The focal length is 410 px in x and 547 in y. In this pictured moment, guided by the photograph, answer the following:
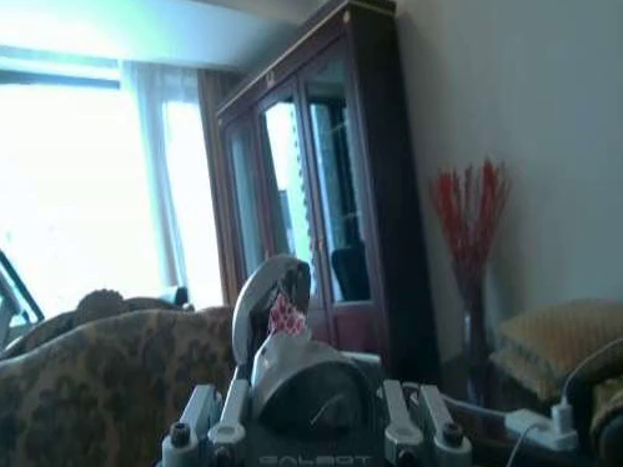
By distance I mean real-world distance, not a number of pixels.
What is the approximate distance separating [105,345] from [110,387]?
0.093 metres

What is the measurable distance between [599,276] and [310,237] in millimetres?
1480

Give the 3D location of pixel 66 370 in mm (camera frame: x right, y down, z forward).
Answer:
(-643, 269, 1009)

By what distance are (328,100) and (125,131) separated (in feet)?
6.228

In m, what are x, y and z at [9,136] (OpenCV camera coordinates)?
(-2.257, -0.543, 2.859)

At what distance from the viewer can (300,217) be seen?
2.696 m

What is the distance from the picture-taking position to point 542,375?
1463 mm

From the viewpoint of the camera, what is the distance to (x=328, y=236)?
2525 millimetres

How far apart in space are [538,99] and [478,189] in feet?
1.280

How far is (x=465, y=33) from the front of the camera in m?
2.189

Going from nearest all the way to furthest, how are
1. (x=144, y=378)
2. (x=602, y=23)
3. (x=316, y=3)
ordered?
(x=144, y=378) → (x=602, y=23) → (x=316, y=3)

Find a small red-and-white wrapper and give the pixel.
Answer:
[284, 311]

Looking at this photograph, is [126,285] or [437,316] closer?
[437,316]

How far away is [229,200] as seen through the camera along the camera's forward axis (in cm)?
350.6

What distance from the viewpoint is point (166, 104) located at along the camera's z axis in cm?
341.7

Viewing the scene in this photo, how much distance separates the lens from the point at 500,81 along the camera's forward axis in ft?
6.777

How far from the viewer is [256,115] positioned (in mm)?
3067

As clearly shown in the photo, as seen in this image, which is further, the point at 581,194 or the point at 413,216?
the point at 413,216
